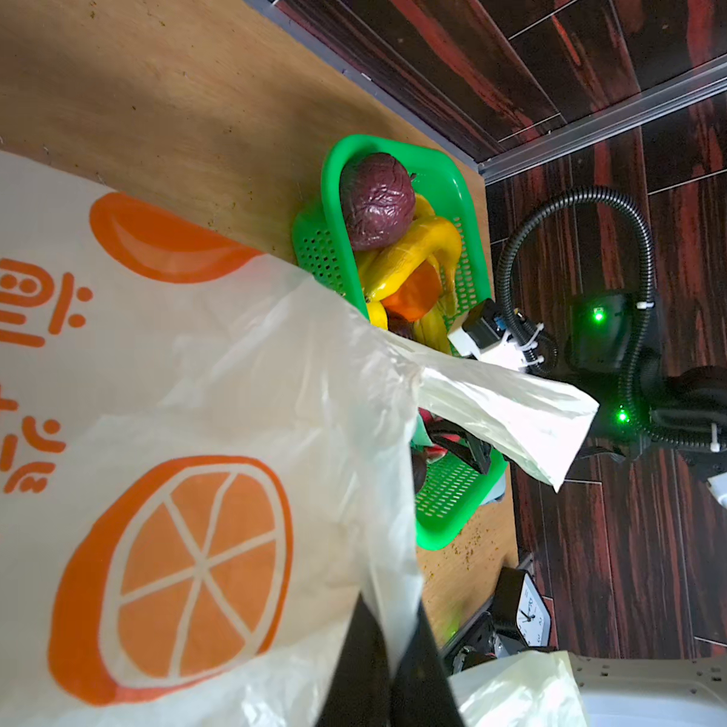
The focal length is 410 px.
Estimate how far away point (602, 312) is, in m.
0.346
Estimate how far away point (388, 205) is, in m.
0.343
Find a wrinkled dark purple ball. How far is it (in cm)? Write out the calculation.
Position in the image: (377, 195)
Endpoints: (341, 209), (413, 191)
Span in the image = √((413 - 341)² + (209 - 191)²) = 74 px
Real span ≈ 6.5 cm
Depth = focal length · real span / span in the image = 410 · 6.5 / 74 = 36.0 cm
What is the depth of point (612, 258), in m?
0.697
